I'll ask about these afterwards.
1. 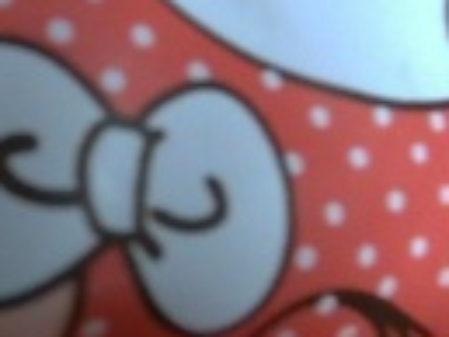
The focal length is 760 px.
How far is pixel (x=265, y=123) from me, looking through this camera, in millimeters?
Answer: 55
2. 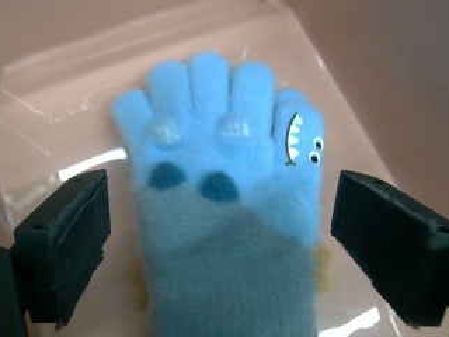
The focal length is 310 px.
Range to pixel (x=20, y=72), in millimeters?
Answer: 148
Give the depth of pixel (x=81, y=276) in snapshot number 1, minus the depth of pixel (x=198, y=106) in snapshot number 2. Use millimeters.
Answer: -92
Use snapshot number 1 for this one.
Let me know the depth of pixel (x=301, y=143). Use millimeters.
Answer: 57
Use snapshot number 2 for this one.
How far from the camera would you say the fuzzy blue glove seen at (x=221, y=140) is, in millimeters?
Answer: 137
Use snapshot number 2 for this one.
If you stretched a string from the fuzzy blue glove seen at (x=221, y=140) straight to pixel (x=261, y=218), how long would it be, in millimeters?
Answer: 43
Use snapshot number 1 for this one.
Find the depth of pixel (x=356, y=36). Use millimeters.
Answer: 59
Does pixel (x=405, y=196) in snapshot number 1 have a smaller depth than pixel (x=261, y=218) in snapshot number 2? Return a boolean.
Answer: True
